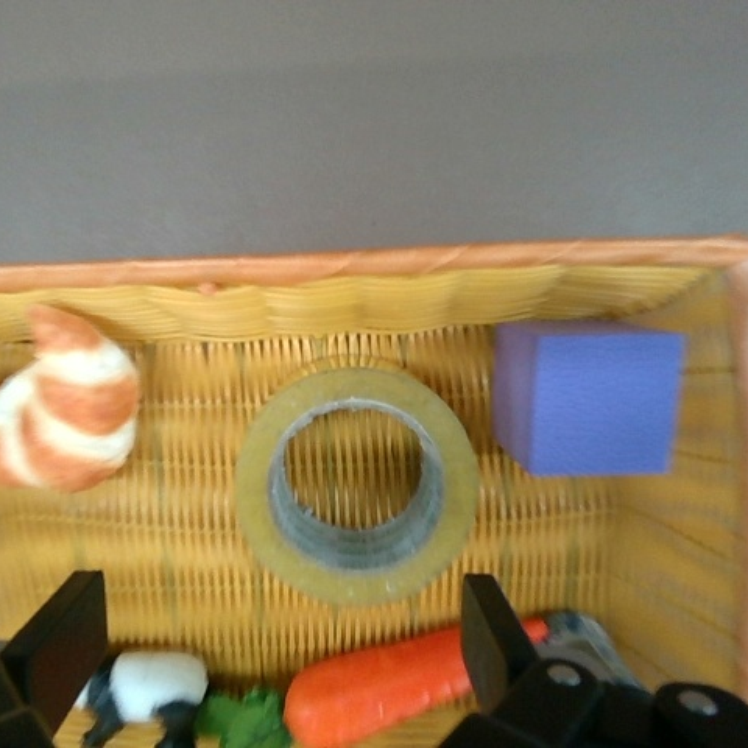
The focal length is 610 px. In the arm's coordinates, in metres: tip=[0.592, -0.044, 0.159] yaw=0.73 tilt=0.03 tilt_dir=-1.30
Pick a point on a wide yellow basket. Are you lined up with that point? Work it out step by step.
Wide yellow basket: pixel (667, 557)
Spot straight below the gripper: (305, 464)
Gap right in the picture ≈ 0.181 m
Gap up in the picture ≈ -0.044 m
Picture right, in the arm's axes = (cos(yaw), sin(yaw)) = (cos(0.73), sin(0.73)) = (0.745, 0.667)
Picture up, in the arm's axes = (-sin(yaw), cos(yaw)) = (-0.667, 0.745)
Move = gap right × picture right + gap up × picture up = 0.181 × (0.745, 0.667) + (-0.044) × (-0.667, 0.745) = (0.164, 0.088) m
Target = tip + move = (0.592, -0.044) + (0.164, 0.088) = (0.756, 0.044) m
Distance to move = √(0.164² + 0.088²) = 0.186 m
Lined up (within 0.02 m)? 0.186 ≥ 0.02, so no
